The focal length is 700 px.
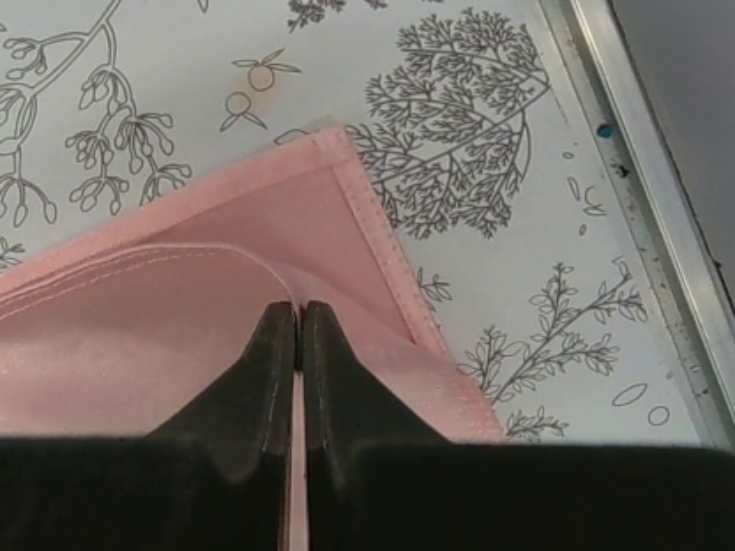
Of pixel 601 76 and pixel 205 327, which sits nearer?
pixel 205 327

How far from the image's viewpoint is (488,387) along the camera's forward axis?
199 millimetres

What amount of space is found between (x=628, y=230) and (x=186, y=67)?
0.429 feet

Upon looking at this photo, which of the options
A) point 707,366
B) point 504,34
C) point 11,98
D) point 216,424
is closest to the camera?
point 216,424

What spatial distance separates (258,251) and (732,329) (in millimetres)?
142

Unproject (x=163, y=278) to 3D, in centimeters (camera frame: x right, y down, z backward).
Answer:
(-5.2, 0.1, -17.4)

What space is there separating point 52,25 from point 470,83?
4.30 inches

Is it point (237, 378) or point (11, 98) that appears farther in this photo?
point (11, 98)

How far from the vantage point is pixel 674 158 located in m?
0.218

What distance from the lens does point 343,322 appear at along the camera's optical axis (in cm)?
18.6

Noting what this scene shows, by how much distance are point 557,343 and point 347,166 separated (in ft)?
0.256

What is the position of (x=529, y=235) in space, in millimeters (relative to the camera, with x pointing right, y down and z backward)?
(44, -11, -195)

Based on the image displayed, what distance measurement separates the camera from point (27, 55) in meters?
0.163

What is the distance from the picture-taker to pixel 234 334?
179mm

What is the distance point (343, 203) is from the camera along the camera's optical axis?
183mm

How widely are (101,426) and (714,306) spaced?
176mm

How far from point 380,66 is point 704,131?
99mm

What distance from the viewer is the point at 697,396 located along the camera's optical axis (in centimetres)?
21.6

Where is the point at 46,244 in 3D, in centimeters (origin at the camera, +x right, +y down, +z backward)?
(-8.2, -0.8, -17.0)

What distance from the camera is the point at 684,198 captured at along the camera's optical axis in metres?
0.215

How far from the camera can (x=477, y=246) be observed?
0.632 ft

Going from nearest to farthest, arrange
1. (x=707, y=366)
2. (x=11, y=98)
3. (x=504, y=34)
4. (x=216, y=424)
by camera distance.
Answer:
(x=216, y=424), (x=11, y=98), (x=504, y=34), (x=707, y=366)

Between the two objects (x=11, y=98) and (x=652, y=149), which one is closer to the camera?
(x=11, y=98)
